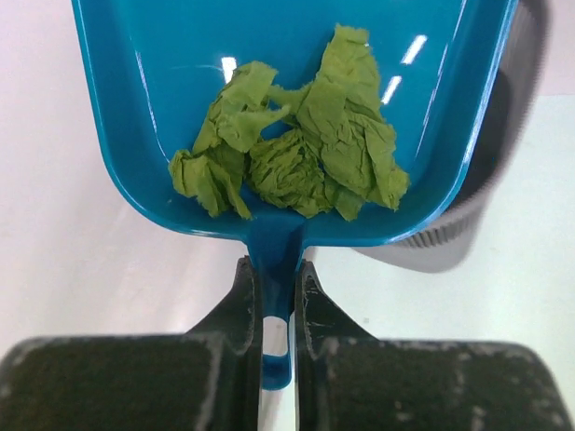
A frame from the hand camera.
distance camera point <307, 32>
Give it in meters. 0.119 m.
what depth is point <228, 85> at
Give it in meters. 0.121 m.
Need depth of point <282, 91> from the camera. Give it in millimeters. 119 mm.
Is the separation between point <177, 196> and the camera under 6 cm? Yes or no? No.
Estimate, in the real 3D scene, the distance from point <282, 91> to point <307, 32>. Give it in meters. 0.021 m.
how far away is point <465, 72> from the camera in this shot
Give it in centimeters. 11.2 cm.
